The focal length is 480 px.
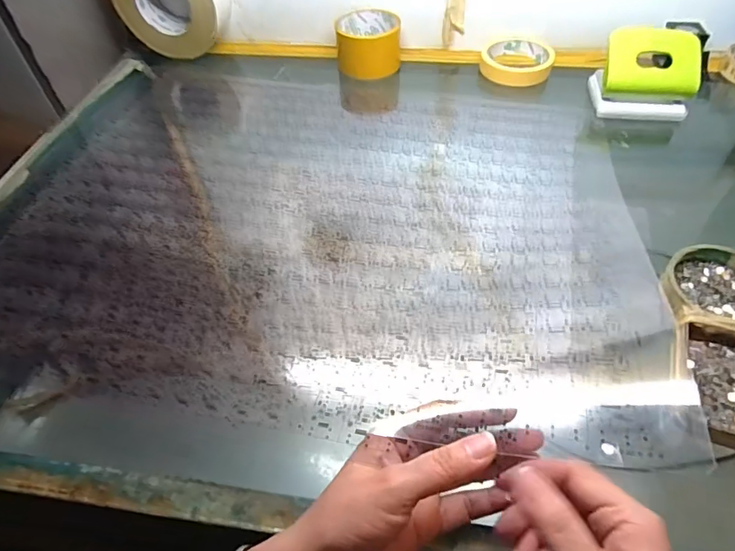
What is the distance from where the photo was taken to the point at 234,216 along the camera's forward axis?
18.90 inches

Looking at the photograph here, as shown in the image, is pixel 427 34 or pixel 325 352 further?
pixel 427 34

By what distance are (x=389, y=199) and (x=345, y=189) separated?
48 mm

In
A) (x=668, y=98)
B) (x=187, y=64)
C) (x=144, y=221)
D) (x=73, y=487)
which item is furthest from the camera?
(x=187, y=64)

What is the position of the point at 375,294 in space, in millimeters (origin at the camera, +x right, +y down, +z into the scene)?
(7, 16, 400)

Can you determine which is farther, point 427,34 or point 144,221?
point 427,34

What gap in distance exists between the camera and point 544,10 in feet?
2.295

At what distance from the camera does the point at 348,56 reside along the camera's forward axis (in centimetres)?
64.3

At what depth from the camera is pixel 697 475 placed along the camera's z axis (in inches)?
17.99

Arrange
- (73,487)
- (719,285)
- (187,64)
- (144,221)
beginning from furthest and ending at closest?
1. (187,64)
2. (144,221)
3. (719,285)
4. (73,487)

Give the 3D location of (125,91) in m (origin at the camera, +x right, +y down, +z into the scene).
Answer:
(-0.339, -0.258, 0.671)

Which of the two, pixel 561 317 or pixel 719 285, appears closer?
pixel 561 317

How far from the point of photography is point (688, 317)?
364 millimetres

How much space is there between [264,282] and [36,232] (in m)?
0.262

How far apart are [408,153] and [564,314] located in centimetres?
28.1

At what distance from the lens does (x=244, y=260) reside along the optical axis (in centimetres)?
44.3

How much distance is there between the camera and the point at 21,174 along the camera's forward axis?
21.38 inches

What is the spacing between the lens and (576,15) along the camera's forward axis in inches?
27.28

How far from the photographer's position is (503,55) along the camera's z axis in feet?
2.238

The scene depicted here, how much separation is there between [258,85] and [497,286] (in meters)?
0.432

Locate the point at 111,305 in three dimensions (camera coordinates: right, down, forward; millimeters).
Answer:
(-222, 26, 412)

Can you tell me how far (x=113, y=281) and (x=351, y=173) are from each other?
0.257 metres

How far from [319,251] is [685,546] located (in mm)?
443
